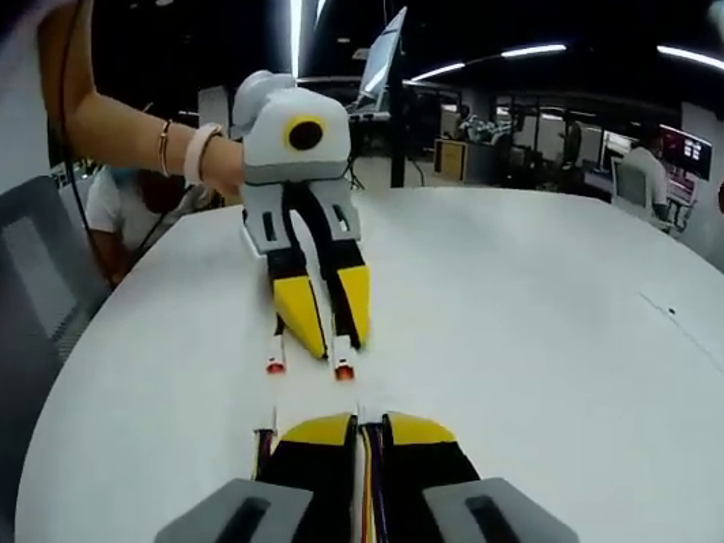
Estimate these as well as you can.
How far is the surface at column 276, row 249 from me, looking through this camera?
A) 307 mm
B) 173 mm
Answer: B) 173 mm
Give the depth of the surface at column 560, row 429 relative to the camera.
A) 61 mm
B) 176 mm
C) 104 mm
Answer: C) 104 mm
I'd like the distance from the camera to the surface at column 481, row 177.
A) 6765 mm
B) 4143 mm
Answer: B) 4143 mm
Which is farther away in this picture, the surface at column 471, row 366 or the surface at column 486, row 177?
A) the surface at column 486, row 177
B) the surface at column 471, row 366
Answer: A) the surface at column 486, row 177
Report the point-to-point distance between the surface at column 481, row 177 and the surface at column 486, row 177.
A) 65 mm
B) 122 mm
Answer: B) 122 mm
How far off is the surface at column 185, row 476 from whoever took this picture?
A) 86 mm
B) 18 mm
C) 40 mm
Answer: A) 86 mm
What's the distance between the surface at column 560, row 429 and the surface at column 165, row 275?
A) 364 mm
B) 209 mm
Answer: A) 364 mm
